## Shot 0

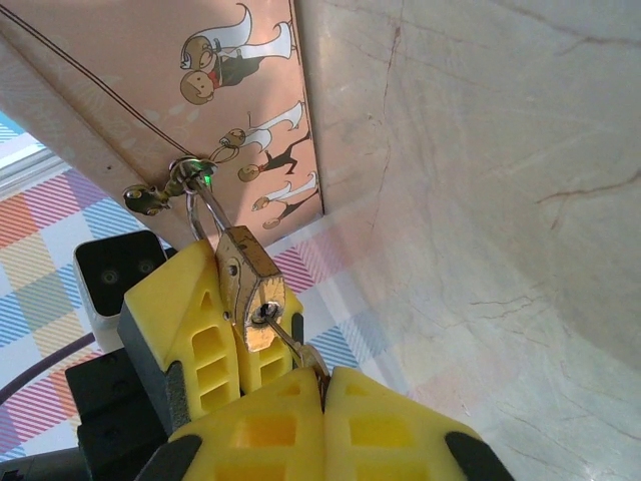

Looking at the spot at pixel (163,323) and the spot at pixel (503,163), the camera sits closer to the spot at pixel (503,163).
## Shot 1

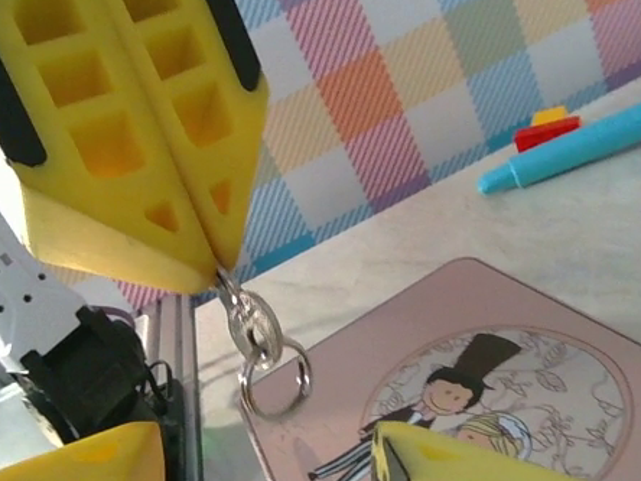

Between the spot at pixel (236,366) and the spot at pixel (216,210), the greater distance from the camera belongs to the spot at pixel (236,366).
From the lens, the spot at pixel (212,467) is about 43.5 centimetres away.
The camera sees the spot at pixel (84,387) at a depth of 38.0 centimetres.
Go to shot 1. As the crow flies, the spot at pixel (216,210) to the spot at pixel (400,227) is 55.3 centimetres.
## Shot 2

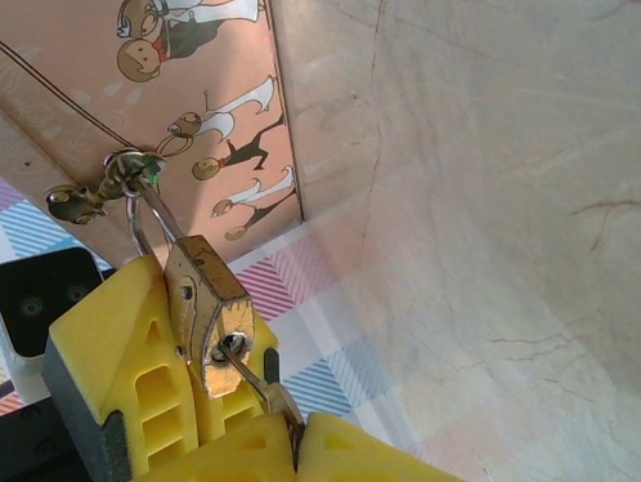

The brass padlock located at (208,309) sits 11.2 centimetres from the camera.
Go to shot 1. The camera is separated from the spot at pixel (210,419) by 48.9 centimetres.
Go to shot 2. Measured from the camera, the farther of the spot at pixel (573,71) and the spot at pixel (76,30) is the spot at pixel (76,30).
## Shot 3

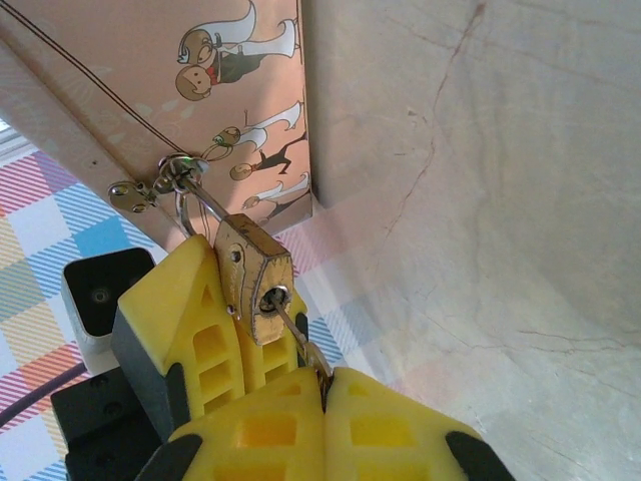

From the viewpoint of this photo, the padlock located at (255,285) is 10.2 centimetres away.
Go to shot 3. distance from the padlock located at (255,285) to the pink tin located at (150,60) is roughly 7.1 centimetres
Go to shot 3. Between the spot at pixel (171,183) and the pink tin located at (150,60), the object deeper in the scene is the spot at pixel (171,183).
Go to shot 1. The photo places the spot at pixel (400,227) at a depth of 64.4 centimetres.
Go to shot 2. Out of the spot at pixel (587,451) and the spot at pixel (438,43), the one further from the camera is the spot at pixel (587,451).
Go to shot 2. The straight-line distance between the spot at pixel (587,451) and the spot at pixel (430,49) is 7.8 centimetres.
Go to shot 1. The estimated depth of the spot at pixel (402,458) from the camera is 7.8 centimetres.
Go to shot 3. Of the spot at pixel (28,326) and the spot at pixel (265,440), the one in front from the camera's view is the spot at pixel (265,440).
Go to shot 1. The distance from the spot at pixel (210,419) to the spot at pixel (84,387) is 13.9 centimetres.
